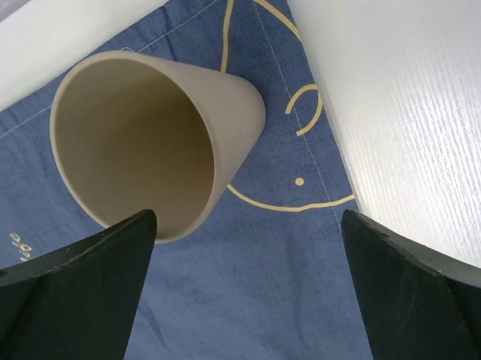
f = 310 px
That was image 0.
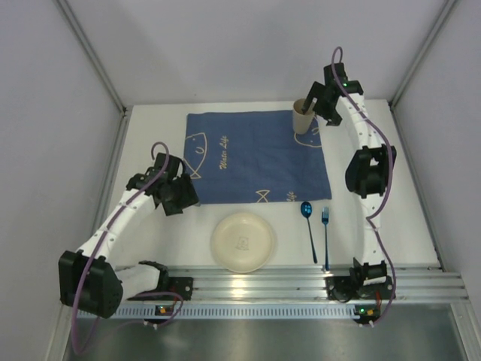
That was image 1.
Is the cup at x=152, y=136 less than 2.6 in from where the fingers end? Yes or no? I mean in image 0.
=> No
